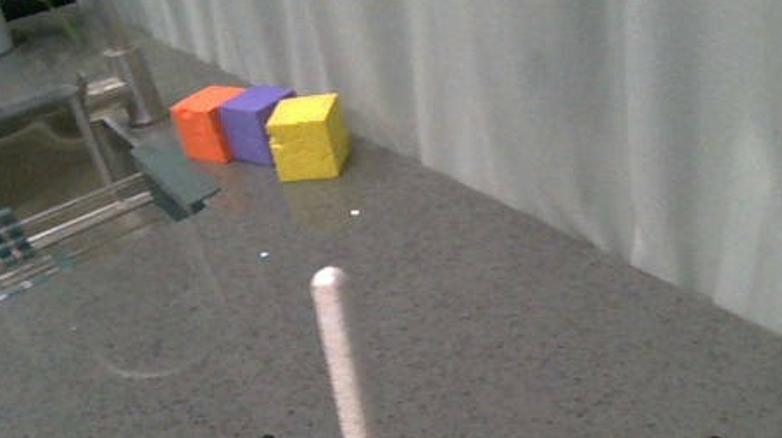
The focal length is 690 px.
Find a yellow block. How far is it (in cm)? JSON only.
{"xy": [308, 137], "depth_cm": 65.3}
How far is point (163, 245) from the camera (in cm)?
63.3
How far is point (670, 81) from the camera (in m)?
0.40
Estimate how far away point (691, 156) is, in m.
0.41
